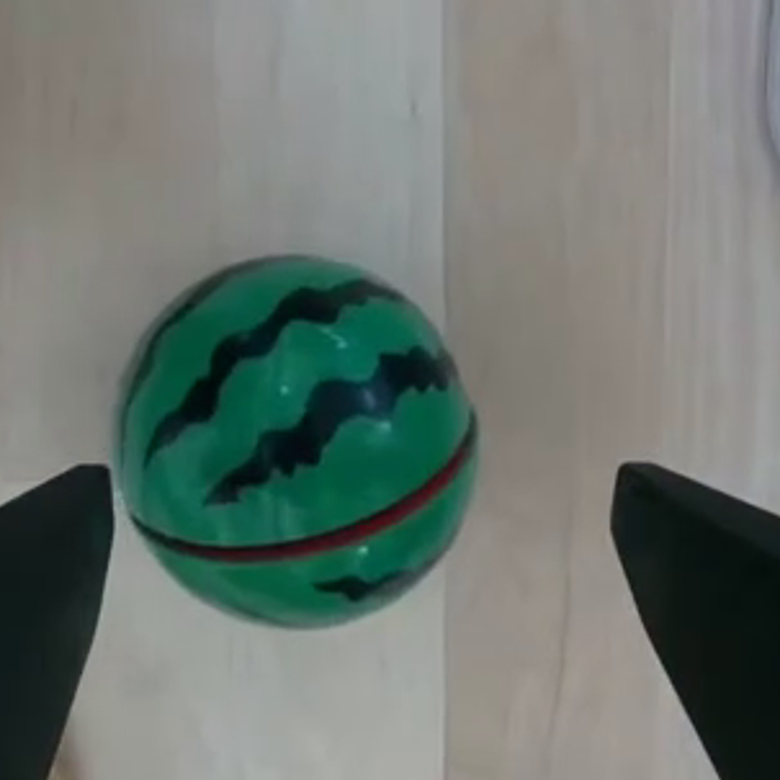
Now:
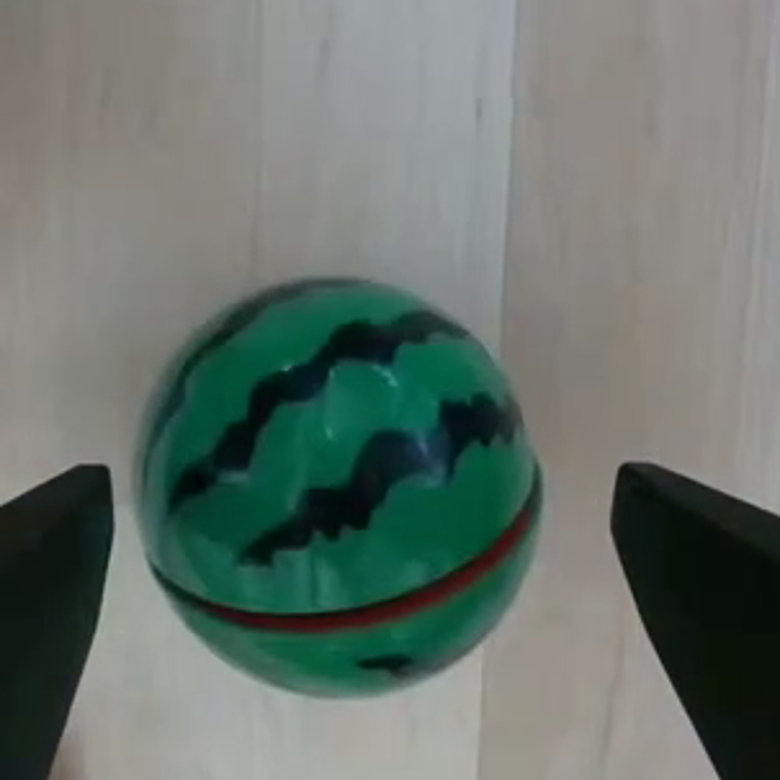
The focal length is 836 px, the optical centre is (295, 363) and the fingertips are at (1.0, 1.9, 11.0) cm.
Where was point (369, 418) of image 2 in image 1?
[316, 369]
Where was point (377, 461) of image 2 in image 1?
[325, 405]
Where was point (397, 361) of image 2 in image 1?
[339, 321]
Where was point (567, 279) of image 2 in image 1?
[502, 257]
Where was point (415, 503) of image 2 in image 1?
[361, 440]
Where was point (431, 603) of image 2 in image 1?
[380, 529]
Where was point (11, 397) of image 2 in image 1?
out of view
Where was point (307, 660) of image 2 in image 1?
[272, 588]
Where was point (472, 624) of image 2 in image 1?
[420, 549]
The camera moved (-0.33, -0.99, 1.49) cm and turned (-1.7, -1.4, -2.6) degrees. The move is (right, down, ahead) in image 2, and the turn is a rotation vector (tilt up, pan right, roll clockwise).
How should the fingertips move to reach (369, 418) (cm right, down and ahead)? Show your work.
In image 1: (316, 369)
Lens distortion: small
Corrected for the turn = (316, 369) rotated by (1.7, 1.4, 2.6) degrees = (337, 346)
Parallax in y = 346 - 418 = -72 px
Pixels from centre = 346 - 363 = -17 px
Depth = (focal length * move down - pixels from centre * move ahead) / parallax = (836 * (-0.99) - (-17) * 1.49) / (-72) = (-827.64 - (-25.33)) / (-72) = -802.31 / (-72) = 11.1 cm
Right of the camera = (x - centre x) * depth / focal length = (369 - 295) * 11.1 / 836 = 1.0 cm
Down from the camera = (y - centre y) * depth / focal length = (418 - 363) * 11.1 / 836 = 0.7 cm
From the fingertips = (right, down, depth) - fingertips = (1.0, 0.7, 11.1) - (1.0, 1.9, 11.0) = (0.0, -1.2, 0.1) cm
Between the fingers? maybe
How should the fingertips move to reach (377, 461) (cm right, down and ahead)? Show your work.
In image 1: (325, 405)
Lens distortion: small
Corrected for the turn = (325, 405) rotated by (1.7, 1.4, 2.6) degrees = (344, 382)
Parallax in y = 382 - 461 = -79 px
Pixels from centre = 382 - 363 = 19 px
Depth = (focal length * move down - pixels from centre * move ahead) / parallax = (836 * (-0.99) - 19 * 1.49) / (-79) = (-827.64 - 28.31) / (-79) = -855.95 / (-79) = 10.8 cm
Right of the camera = (x - centre x) * depth / focal length = (377 - 295) * 10.8 / 836 = 1.1 cm
Down from the camera = (y - centre y) * depth / focal length = (461 - 363) * 10.8 / 836 = 1.3 cm
From the fingertips = (right, down, depth) - fingertips = (1.1, 1.3, 10.8) - (1.0, 1.9, 11.0) = (0.1, -0.6, -0.2) cm
Between the fingers? yes
